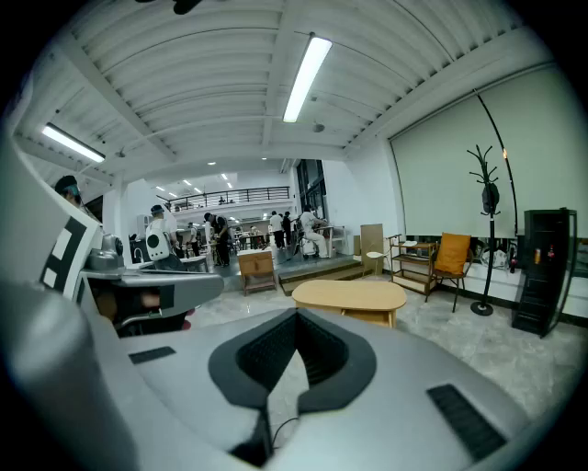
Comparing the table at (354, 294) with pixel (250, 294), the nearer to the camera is the table at (354, 294).
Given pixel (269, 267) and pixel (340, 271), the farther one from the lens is pixel (340, 271).
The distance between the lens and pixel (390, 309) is 0.8m.
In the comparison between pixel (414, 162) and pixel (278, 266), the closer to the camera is pixel (414, 162).
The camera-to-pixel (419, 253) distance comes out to 1.9m.
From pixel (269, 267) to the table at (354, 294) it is 1.6m.
